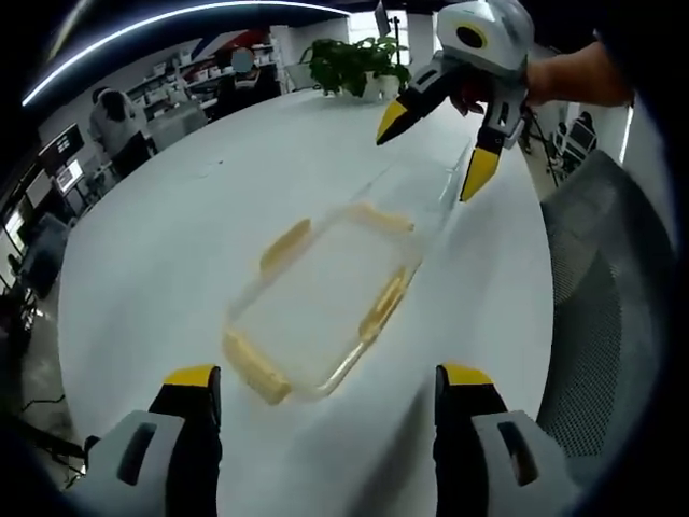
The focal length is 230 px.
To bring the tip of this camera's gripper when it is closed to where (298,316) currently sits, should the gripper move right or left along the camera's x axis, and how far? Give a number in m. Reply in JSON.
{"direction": "left", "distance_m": 0.029}

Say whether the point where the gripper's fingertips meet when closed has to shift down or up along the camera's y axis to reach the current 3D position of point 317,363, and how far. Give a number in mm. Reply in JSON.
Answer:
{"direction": "down", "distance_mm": 22}

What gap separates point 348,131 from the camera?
44.7 cm

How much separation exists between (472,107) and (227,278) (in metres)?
0.331

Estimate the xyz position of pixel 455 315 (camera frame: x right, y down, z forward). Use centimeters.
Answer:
(9.7, 4.4, 16.6)

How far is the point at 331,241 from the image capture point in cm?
22.7

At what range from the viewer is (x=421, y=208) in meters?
0.254

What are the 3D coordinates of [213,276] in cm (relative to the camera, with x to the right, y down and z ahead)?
(-12.8, 1.5, 21.0)

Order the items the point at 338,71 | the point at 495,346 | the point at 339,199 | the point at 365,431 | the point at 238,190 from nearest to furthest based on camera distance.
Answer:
1. the point at 365,431
2. the point at 495,346
3. the point at 339,199
4. the point at 238,190
5. the point at 338,71

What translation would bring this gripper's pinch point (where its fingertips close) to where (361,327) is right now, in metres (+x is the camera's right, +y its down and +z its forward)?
(0.017, -0.010, 0.012)

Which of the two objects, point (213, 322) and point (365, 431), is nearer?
point (365, 431)

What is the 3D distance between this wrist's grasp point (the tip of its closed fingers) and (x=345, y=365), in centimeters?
3.5

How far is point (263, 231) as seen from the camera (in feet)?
0.811

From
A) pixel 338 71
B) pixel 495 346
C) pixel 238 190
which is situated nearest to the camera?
pixel 495 346

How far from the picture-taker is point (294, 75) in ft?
3.316

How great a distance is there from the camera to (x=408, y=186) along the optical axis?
0.285 meters

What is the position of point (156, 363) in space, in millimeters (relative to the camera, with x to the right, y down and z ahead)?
(-171, 96, 147)

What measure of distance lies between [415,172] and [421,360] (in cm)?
26.8

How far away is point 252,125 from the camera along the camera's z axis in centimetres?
59.7

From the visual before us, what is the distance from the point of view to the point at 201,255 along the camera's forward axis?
0.760 ft

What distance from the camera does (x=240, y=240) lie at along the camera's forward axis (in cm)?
24.1

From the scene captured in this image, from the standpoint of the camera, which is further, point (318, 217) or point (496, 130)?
point (318, 217)

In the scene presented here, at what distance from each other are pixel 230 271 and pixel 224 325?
0.060m

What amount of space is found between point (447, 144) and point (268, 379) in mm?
501

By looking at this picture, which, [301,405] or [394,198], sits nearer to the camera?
[301,405]

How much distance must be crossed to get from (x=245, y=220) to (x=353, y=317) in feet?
0.596

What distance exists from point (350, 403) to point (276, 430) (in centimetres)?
5.5
